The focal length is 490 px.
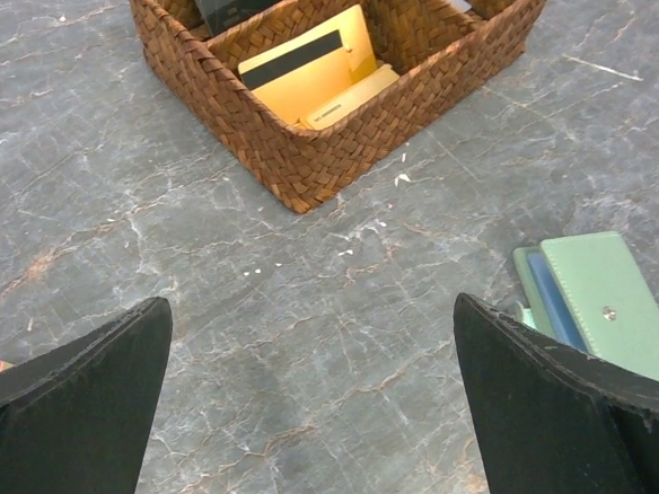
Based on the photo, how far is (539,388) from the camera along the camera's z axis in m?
0.091

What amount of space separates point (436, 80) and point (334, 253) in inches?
5.11

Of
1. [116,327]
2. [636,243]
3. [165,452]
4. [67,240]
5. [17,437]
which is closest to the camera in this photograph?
[17,437]

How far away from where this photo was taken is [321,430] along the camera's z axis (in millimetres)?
269

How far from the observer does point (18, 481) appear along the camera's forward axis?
0.240 feet

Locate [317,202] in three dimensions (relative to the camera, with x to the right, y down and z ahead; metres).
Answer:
(-0.008, -0.030, 0.324)

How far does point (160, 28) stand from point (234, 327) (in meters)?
0.195

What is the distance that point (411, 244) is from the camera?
32.5cm

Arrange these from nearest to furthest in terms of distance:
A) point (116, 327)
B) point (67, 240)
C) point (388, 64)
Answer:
point (116, 327) < point (67, 240) < point (388, 64)

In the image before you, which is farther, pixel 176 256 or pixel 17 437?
pixel 176 256

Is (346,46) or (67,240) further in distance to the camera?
(346,46)

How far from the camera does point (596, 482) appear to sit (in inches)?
2.88

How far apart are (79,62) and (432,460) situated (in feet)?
1.219

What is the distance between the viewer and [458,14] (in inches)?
12.40

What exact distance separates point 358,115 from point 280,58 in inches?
3.64

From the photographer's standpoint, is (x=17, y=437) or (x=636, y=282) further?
(x=636, y=282)

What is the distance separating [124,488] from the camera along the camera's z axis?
0.112 meters

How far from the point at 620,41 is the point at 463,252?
27.5 centimetres

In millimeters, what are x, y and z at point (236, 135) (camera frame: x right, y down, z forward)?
(-61, -73, 320)

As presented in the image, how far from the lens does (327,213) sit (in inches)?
12.97

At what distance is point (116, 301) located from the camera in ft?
0.948

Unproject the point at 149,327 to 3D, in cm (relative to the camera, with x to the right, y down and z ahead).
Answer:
(-4.8, 2.1, 12.9)

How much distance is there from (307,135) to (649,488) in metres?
0.222
